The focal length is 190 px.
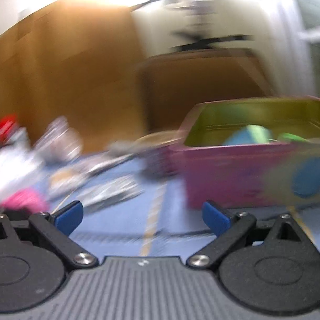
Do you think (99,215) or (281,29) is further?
(281,29)

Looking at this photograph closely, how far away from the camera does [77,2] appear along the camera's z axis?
41.9 cm

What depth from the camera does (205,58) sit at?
0.455 metres

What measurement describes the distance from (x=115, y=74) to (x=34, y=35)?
1.108ft

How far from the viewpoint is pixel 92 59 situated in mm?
495

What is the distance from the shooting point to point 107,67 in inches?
19.89

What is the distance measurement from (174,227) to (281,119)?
387 mm

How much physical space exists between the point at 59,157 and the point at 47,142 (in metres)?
0.069

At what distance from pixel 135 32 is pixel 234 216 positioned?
0.543m

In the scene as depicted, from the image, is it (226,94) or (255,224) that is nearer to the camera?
(255,224)

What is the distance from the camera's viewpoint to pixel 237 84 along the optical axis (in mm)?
452

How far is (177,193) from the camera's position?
248 mm

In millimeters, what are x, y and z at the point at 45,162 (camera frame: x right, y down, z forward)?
(-331, 8, 505)

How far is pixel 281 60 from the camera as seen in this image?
1.513ft

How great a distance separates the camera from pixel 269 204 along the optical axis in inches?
7.11

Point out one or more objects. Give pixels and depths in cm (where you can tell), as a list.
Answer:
- ball [23, 200]
- open pink tin [238, 177]: 18.0 cm

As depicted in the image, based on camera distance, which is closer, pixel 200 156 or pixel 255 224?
pixel 255 224

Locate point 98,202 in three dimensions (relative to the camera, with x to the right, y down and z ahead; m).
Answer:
(-0.079, 0.055, 0.243)
